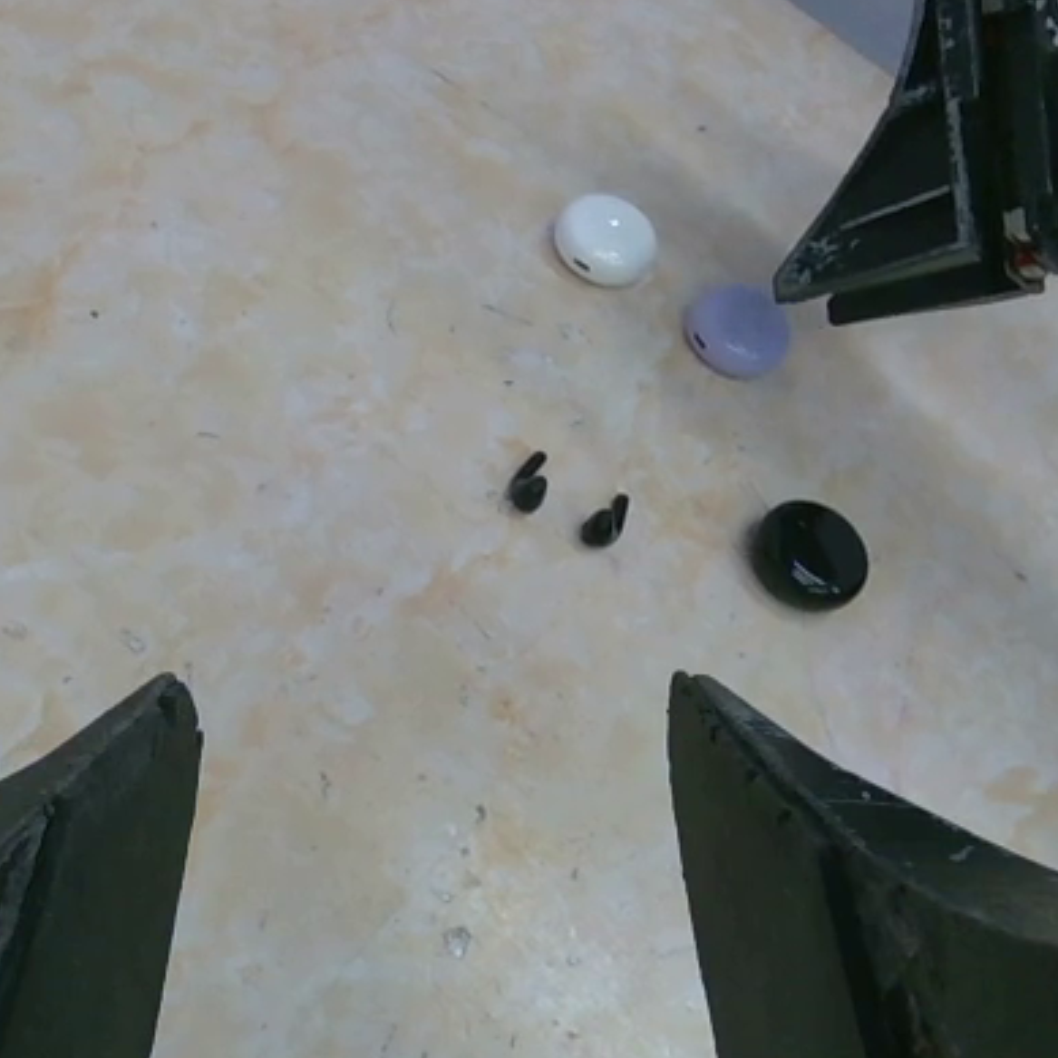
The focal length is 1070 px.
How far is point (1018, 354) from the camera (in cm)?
55.8
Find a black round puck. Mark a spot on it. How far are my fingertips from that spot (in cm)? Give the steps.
Where the fingertips would meet: pixel (436, 704), depth: about 14.9 cm
Black round puck: pixel (811, 558), depth: about 42.9 cm
Ahead = object depth - fingertip depth = 42.9 - 14.9 = 28.0 cm
Right of the fingertips: about 15.3 cm
Down from the fingertips: about -2.3 cm
Distance = sqrt(ahead^2 + right^2 + down^2) = sqrt(28.0^2 + 15.3^2 + (-2.3)^2) = 32.0 cm
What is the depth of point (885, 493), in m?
0.483
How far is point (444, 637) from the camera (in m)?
0.390
